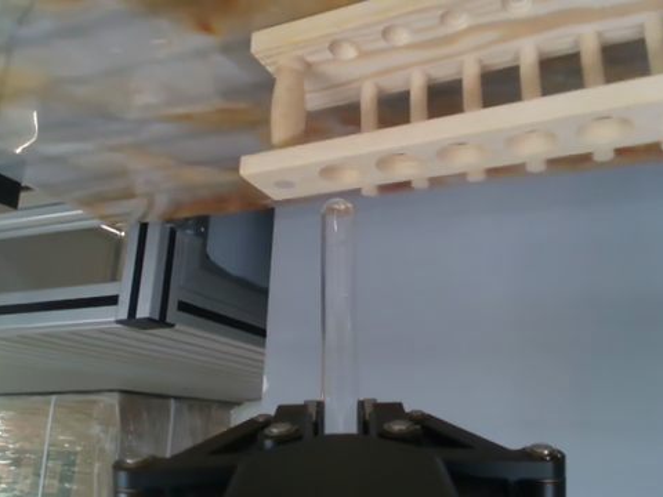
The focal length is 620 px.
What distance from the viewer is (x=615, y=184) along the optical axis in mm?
614

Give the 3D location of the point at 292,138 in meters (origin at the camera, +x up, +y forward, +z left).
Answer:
(0.054, 0.308, 0.019)

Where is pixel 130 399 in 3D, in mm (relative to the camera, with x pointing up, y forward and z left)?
(-390, 1636, 517)

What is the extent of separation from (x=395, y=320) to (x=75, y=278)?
1.218 ft

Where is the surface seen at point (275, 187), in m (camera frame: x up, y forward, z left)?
(0.031, 0.311, 0.028)

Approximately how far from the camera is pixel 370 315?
2.199 ft

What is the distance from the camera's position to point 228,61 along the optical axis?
14.01 inches

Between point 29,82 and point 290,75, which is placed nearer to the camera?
point 290,75

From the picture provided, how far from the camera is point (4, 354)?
99.1 centimetres

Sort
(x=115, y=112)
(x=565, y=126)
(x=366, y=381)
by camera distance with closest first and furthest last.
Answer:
(x=565, y=126)
(x=115, y=112)
(x=366, y=381)

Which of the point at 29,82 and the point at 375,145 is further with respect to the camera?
the point at 29,82

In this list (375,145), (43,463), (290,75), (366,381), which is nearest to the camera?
(375,145)

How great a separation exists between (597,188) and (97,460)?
1412 mm

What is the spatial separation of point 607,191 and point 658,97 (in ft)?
1.378

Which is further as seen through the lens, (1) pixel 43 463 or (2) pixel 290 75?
(1) pixel 43 463

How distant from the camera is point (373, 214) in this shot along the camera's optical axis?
0.701 m

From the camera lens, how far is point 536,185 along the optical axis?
0.644 m

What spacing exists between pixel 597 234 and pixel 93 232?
1.714ft

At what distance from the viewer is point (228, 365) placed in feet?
3.475

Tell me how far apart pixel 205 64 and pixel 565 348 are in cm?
42.7

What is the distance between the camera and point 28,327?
76.8 cm

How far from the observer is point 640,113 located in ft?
0.769

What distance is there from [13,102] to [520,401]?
490mm
